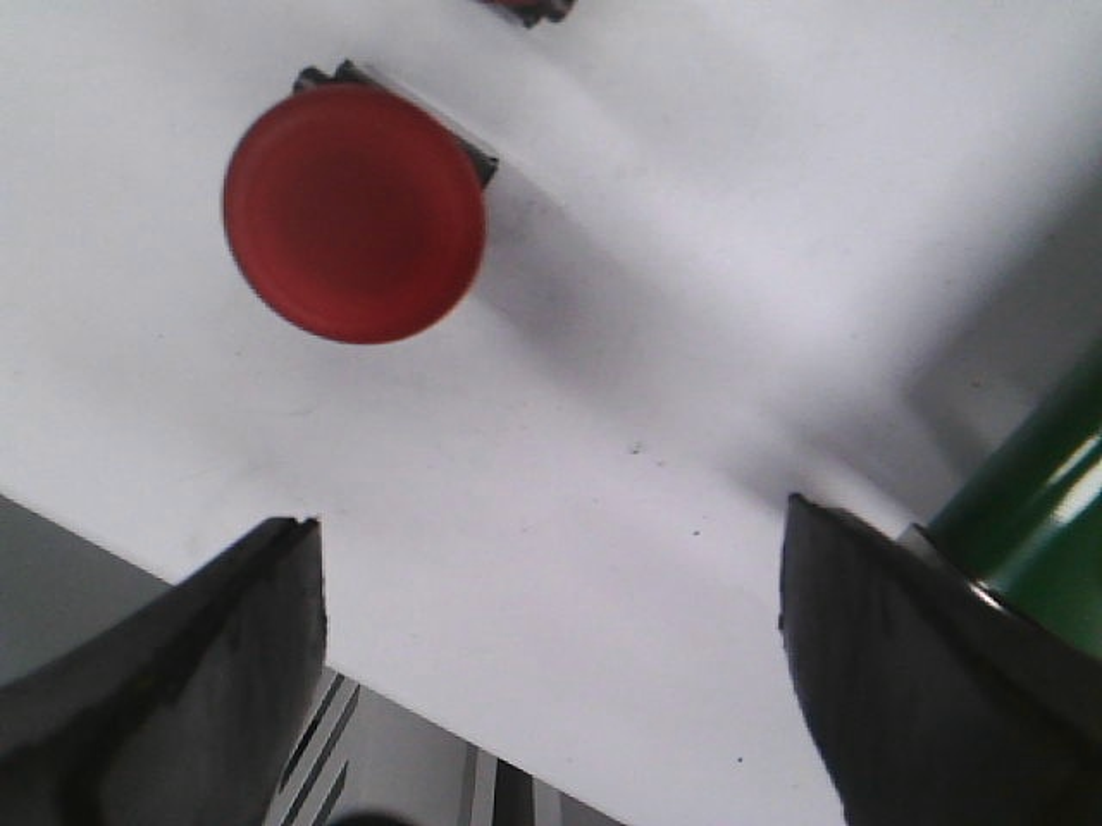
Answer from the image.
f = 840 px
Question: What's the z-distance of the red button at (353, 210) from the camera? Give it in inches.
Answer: 4.9 inches

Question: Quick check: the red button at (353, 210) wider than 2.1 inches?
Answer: no

